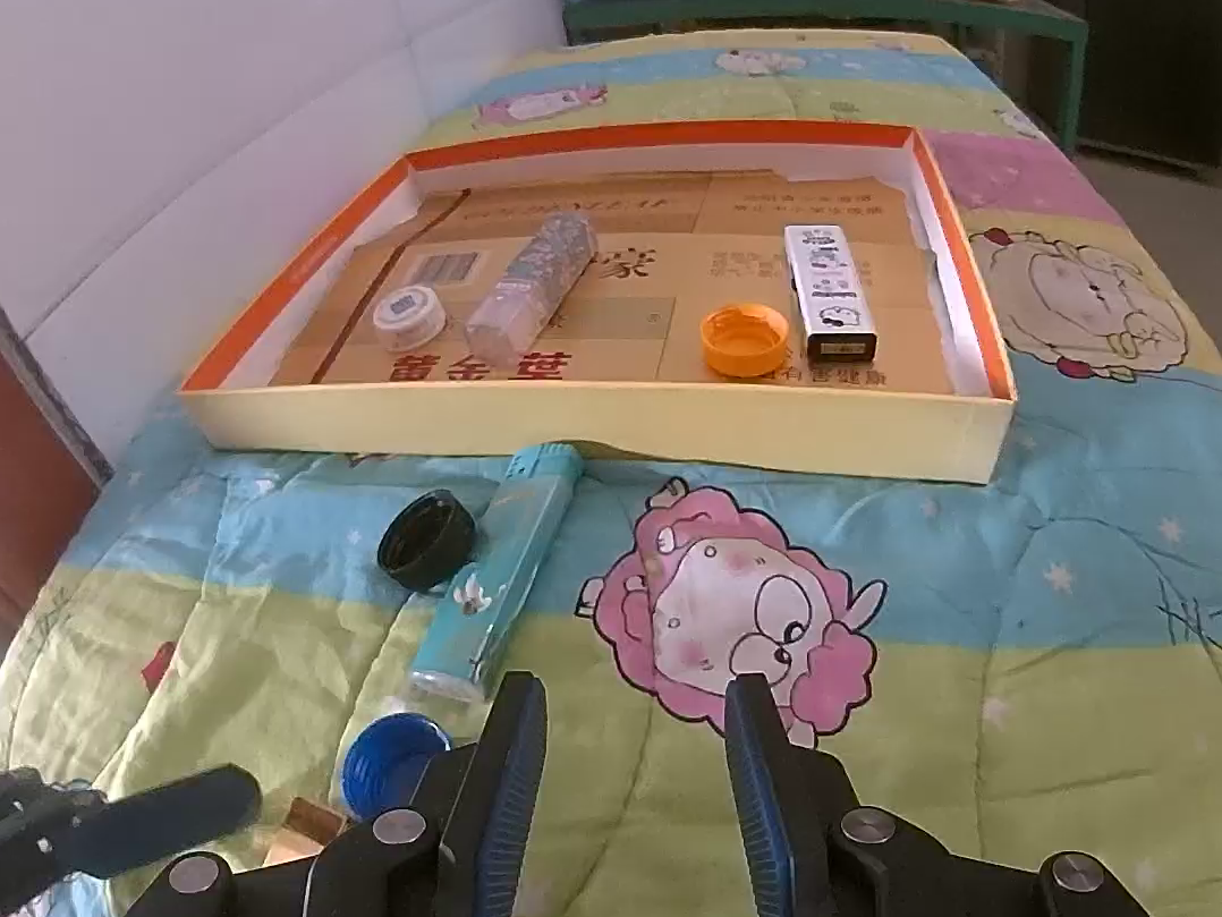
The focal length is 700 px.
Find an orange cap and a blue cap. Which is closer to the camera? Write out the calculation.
Orange cap: pixel (744, 336), depth ≈ 23.8 cm
Blue cap: pixel (384, 761), depth ≈ 15.7 cm
Depths: 15.7 < 23.8
Closer: blue cap
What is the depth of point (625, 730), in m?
0.16
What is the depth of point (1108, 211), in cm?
30.5
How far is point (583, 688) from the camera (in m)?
0.17
